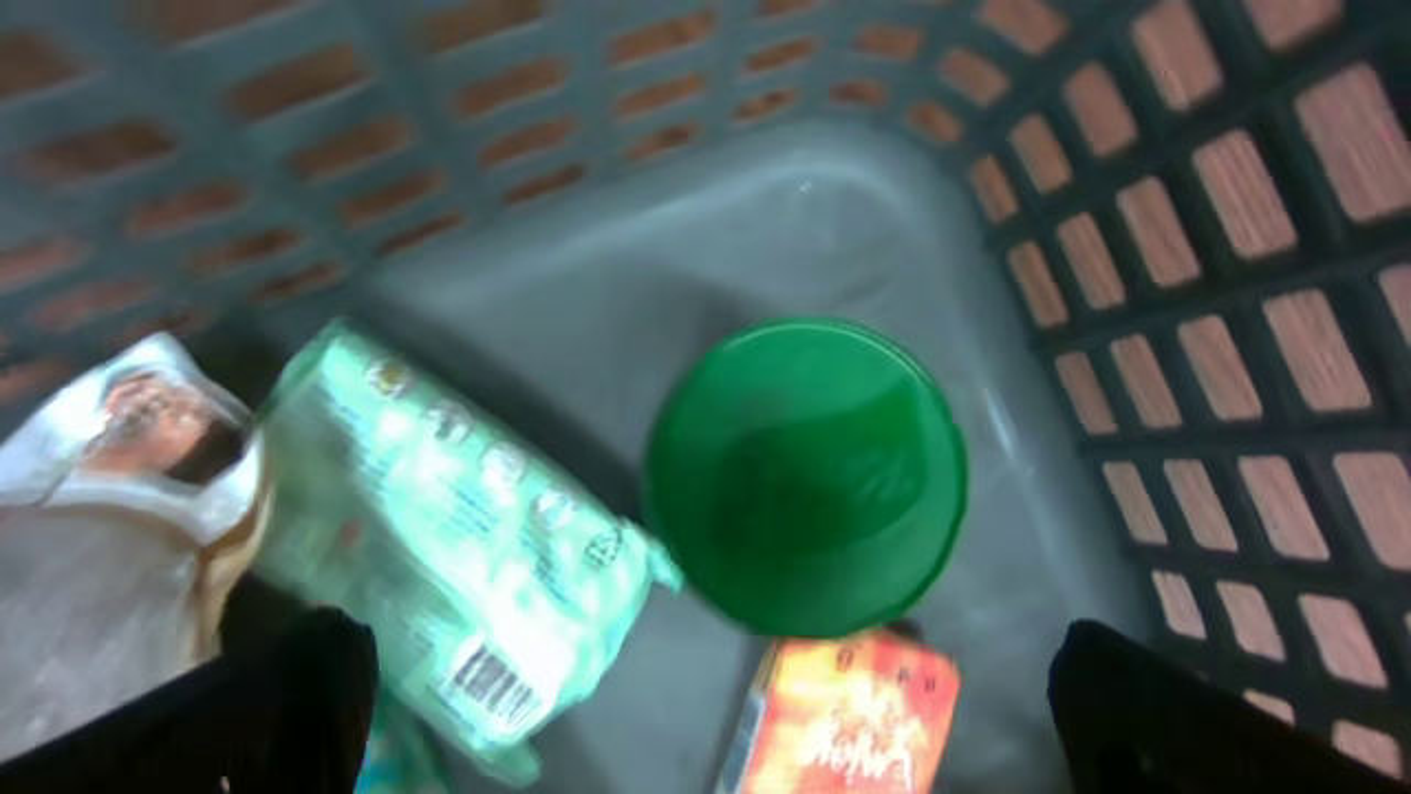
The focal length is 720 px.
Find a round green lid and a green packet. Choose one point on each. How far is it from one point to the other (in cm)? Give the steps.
Round green lid: pixel (805, 477), depth: about 14.4 cm
Green packet: pixel (475, 552), depth: about 19.4 cm
Offset across the image: about 8.7 cm
Depth offset = 19.4 - 14.4 = 5.0 cm
Straight-line distance = sqrt(offset across the image^2 + depth offset^2) = sqrt(8.7^2 + 5.0^2) = 10.0 cm
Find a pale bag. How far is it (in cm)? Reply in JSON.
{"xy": [122, 477], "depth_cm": 16.0}
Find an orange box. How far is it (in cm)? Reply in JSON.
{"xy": [849, 709], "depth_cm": 19.6}
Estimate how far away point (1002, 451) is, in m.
0.235
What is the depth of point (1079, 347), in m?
0.208
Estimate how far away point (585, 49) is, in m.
0.151
